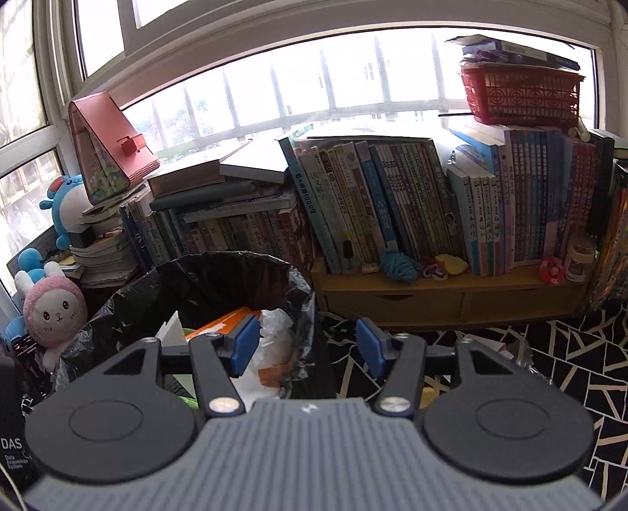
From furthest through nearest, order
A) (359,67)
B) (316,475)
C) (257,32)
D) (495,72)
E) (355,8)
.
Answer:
1. (359,67)
2. (257,32)
3. (355,8)
4. (495,72)
5. (316,475)

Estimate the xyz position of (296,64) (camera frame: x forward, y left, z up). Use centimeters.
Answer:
(54.6, 2.9, 40.3)

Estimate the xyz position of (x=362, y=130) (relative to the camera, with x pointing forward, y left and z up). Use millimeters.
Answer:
(431, -82, 187)

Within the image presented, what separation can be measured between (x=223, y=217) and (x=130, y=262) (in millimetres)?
232

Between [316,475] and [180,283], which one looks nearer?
[316,475]

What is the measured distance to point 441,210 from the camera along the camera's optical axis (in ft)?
1.40

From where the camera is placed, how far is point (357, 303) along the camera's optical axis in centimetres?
47.5

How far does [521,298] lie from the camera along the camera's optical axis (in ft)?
1.29

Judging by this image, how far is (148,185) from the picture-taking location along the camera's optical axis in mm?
509

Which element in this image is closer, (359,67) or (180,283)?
(180,283)

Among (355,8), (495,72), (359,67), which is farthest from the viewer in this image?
(359,67)

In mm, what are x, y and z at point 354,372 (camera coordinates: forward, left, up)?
(415, -67, -186)

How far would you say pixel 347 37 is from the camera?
49.2 cm

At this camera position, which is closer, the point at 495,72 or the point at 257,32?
the point at 495,72

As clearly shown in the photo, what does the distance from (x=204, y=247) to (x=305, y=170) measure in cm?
23.0

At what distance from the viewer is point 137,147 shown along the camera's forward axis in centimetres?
49.8

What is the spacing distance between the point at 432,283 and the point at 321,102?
0.44 m

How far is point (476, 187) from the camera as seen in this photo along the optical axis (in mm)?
342

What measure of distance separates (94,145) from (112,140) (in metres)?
0.05

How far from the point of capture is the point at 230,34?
0.44 m

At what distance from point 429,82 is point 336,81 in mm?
201

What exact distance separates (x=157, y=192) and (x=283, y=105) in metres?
0.34

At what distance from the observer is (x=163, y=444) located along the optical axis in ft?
0.13
